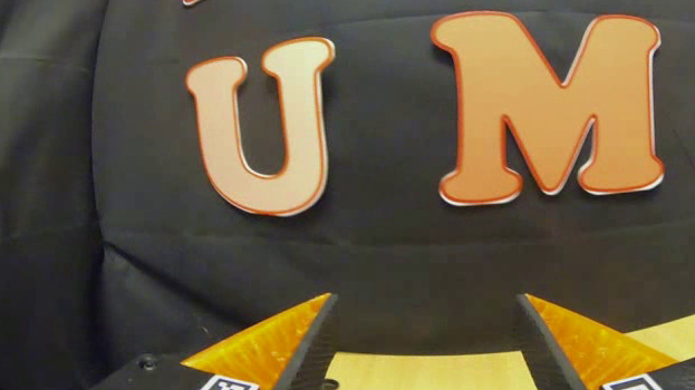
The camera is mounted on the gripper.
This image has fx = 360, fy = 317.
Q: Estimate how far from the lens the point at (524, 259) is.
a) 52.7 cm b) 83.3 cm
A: a
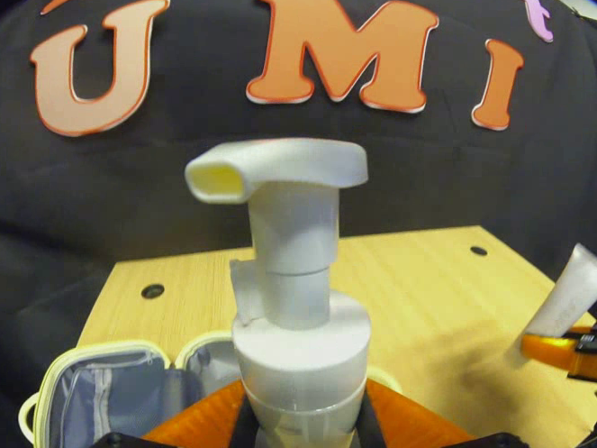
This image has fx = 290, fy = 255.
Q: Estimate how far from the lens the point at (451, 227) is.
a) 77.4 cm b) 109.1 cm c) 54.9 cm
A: a
